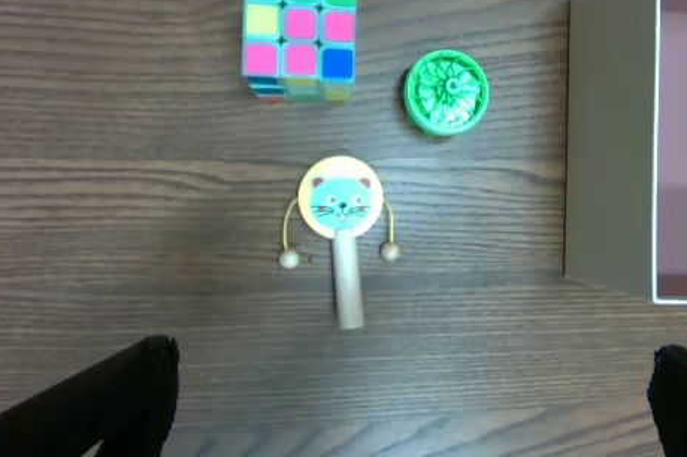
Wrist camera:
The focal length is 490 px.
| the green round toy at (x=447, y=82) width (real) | 52 mm. |
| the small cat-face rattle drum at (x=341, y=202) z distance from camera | 293 mm. |
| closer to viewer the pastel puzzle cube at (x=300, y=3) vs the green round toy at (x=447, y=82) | The pastel puzzle cube. |
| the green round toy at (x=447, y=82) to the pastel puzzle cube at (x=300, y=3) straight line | 96 mm. |
